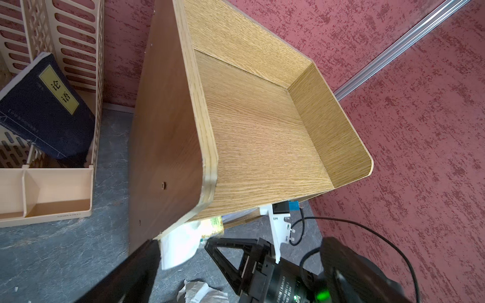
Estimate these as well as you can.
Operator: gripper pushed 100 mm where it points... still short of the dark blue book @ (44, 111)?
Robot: Yes
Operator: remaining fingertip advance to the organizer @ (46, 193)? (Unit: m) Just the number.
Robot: 0.195
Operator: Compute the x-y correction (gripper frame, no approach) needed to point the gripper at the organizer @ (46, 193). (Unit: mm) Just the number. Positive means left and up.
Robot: +375, -129
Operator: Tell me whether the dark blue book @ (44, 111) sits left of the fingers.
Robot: Yes
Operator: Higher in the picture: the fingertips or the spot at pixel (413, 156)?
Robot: The spot at pixel (413, 156)
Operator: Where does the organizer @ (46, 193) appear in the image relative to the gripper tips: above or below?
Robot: Above
